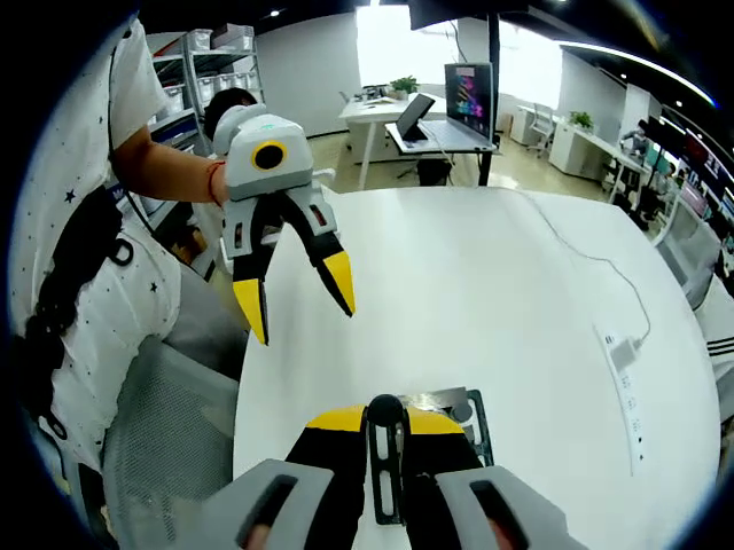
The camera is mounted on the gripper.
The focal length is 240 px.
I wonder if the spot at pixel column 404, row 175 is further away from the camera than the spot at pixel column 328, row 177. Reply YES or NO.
YES.
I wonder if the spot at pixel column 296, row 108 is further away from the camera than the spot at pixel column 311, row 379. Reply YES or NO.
YES.
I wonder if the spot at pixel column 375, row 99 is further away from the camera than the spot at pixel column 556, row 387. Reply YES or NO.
YES.
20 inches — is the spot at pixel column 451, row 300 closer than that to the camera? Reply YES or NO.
YES.
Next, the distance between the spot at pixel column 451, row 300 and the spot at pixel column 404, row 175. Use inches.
93 inches.
